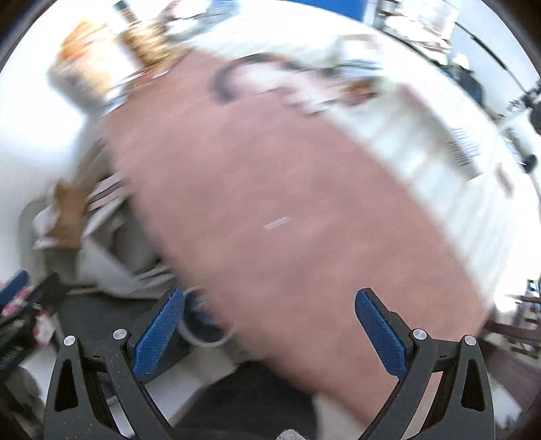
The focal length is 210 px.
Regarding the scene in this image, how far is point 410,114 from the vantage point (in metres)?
0.270

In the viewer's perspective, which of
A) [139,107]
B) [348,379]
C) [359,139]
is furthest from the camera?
[139,107]

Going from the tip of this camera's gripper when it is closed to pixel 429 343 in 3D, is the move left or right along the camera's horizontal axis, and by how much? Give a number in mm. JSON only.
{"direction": "right", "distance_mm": 61}

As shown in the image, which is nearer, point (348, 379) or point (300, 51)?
point (348, 379)

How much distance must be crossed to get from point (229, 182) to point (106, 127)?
15.14 inches

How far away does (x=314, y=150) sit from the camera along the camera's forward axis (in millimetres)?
276

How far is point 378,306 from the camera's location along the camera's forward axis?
85 millimetres

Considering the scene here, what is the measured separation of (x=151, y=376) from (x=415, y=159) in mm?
1016

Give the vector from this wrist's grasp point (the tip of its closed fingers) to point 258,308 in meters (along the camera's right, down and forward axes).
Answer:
(-0.016, 0.067, 0.122)

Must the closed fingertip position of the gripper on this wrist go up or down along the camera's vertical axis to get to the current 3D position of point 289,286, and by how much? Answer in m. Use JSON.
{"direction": "down", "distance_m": 0.037}

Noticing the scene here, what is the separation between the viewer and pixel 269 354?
0.241 meters

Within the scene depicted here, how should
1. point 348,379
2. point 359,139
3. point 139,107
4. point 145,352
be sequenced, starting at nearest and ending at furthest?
point 145,352
point 348,379
point 359,139
point 139,107

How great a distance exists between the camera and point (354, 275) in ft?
0.798

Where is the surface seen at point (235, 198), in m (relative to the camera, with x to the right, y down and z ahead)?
(-0.046, -0.037, 0.277)

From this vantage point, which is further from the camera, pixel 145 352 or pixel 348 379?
pixel 348 379

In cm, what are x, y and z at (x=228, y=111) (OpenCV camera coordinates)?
(-6.8, -18.8, 30.3)

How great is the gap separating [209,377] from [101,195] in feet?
3.342

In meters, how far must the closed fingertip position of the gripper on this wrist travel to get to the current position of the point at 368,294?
0.060

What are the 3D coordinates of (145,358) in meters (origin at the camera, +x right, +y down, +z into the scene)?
(-0.049, 0.052, 0.060)

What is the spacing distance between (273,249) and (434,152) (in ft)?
1.019

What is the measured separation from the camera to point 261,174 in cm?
27.8

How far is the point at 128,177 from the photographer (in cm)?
30.9

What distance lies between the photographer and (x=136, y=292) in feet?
2.132

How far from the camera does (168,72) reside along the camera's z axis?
0.346 metres

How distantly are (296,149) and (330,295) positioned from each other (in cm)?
20.0

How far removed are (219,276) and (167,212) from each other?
0.408ft
